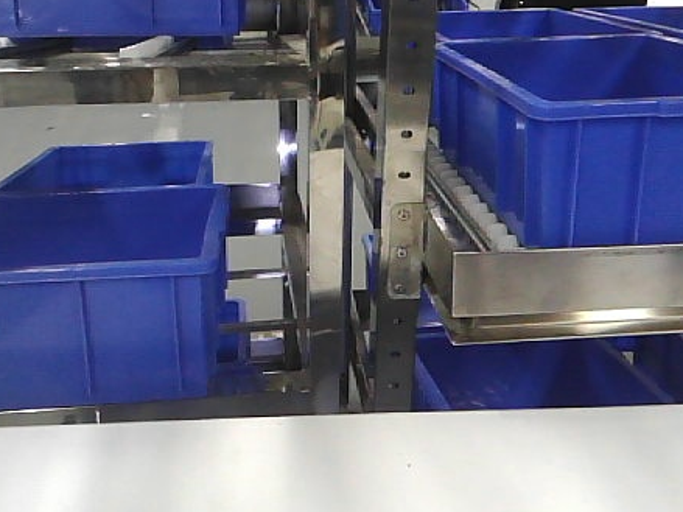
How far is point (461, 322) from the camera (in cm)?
81.1
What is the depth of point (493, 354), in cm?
137.5
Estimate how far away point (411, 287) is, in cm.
90.8
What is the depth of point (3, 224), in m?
1.16
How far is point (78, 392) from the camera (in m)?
0.88
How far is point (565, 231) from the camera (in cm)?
76.6
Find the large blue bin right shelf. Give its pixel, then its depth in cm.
(609, 136), 74.5 cm
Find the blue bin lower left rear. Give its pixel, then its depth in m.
(111, 165), 1.571 m
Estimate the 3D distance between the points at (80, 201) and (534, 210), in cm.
69.2
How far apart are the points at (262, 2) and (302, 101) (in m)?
0.75
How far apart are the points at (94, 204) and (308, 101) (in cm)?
51.5
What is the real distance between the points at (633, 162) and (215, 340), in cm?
50.4
